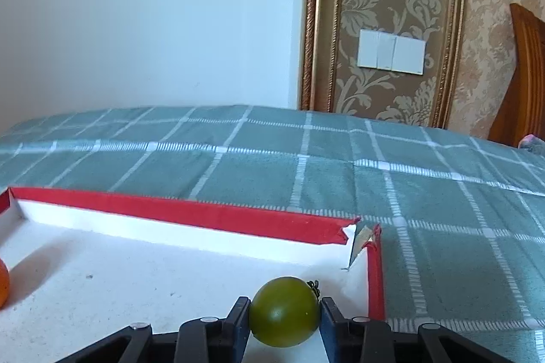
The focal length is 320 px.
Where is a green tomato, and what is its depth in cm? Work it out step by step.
Pixel: (284, 309)
Edge pixels: (284, 276), (284, 346)
Apparent size = 346 - 276 = 70 px
True size ≈ 2.9 cm
Distance = focal length * true size / apparent size = 320 * 2.9 / 70 = 13.3 cm
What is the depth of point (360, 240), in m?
0.191
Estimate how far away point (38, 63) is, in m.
0.562
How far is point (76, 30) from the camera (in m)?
0.544
